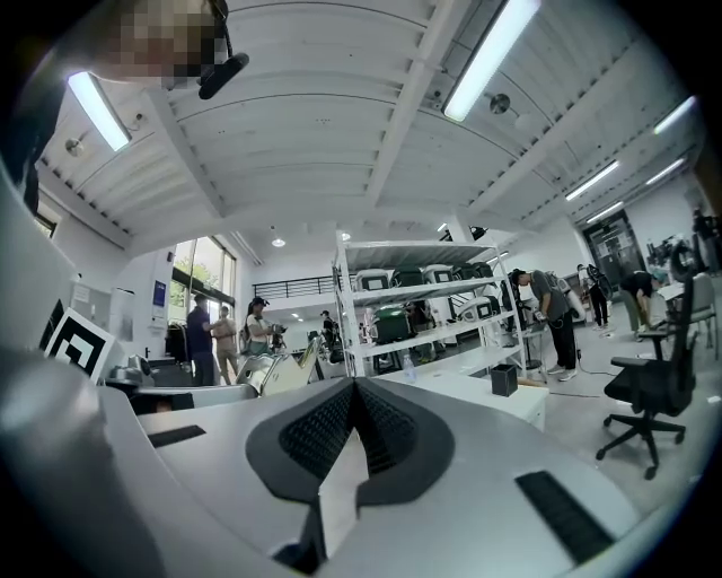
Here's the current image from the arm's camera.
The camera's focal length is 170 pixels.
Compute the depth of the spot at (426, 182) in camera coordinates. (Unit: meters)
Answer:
~1.947 meters
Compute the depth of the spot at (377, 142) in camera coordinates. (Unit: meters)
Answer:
~1.369 meters
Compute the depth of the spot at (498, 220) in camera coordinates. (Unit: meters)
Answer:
~2.682 meters
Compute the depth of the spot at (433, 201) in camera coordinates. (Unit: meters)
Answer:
~2.343 meters
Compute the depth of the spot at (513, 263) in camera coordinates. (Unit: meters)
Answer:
~3.953 meters
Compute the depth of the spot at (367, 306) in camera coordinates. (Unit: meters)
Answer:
~1.875 meters
